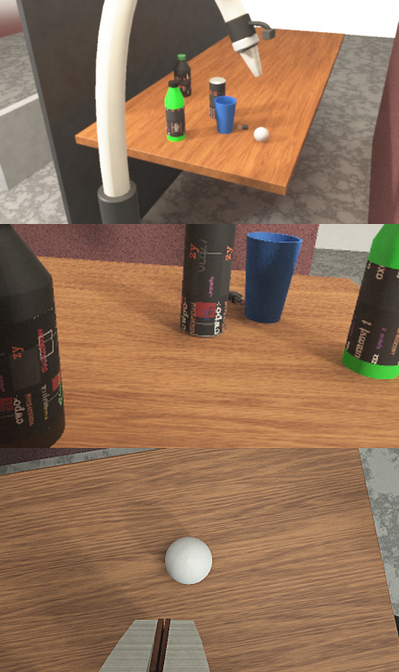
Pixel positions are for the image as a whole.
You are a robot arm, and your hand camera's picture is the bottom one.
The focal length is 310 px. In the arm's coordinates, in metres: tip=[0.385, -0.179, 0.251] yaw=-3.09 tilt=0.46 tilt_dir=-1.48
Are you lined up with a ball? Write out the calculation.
Ball: pixel (188, 560)
Going straight down, the gripper lands at: (187, 581)
Gap right in the picture ≈ 0.001 m
Gap up in the picture ≈ 0.018 m
Picture right, in the arm's axes = (cos(yaw), sin(yaw)) = (cos(-3.09), sin(-3.09)) = (-0.999, -0.052)
Picture up, in the arm's axes = (-sin(yaw), cos(yaw)) = (0.052, -0.999)
Move = gap right · picture right + gap up · picture up = 0.001 · (-0.999, -0.052) + 0.018 · (0.052, -0.999) = (0.000, -0.018) m
New position = tip + move = (0.385, -0.179) + (0.000, -0.018) = (0.385, -0.197) m
Length of the move = √(0.000² + (-0.018)²) = 0.018 m
Lined up (within 0.02 m)? 0.018 < 0.02, so yes
